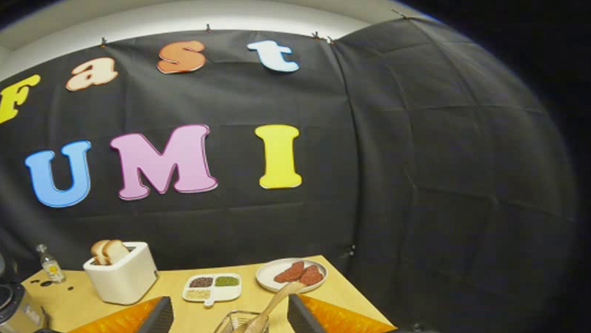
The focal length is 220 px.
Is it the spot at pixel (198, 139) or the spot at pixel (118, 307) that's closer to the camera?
The spot at pixel (118, 307)

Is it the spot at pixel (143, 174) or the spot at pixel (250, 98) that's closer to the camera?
The spot at pixel (143, 174)

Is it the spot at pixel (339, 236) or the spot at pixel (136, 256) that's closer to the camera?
The spot at pixel (136, 256)

